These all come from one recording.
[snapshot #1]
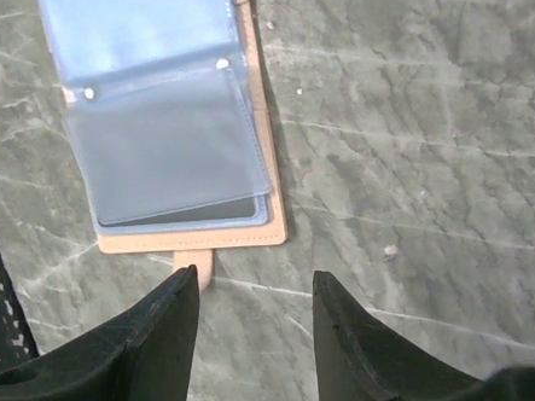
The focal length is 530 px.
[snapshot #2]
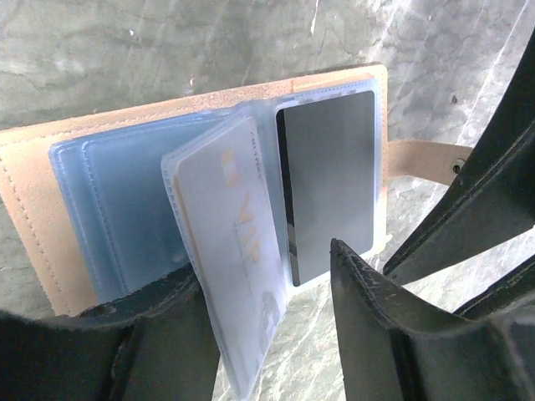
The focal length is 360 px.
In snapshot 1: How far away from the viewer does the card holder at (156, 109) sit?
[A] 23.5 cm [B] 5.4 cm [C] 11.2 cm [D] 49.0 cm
A
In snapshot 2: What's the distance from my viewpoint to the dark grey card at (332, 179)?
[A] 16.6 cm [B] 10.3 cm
A
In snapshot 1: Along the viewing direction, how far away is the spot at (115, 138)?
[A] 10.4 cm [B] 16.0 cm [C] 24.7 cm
C
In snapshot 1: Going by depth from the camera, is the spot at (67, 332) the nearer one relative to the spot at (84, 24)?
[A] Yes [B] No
B
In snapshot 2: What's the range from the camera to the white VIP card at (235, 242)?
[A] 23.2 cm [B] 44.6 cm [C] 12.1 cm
C
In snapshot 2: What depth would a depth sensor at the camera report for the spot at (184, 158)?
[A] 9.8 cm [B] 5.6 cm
A
